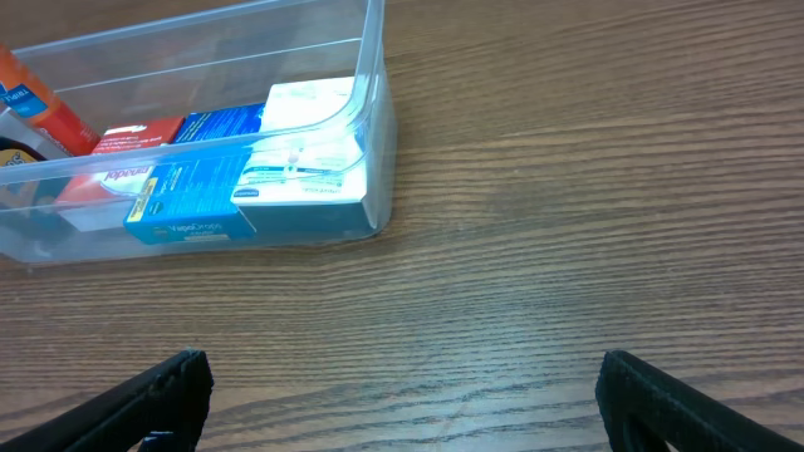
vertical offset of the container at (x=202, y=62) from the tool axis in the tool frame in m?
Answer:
0.056 m up
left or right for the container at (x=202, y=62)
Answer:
Left
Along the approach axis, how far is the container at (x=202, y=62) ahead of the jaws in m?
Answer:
0.245 m
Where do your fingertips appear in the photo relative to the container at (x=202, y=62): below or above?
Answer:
Below
